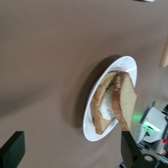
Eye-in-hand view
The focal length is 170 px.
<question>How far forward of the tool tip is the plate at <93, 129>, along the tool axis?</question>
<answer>~0.231 metres</answer>
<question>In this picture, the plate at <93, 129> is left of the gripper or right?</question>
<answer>right</answer>
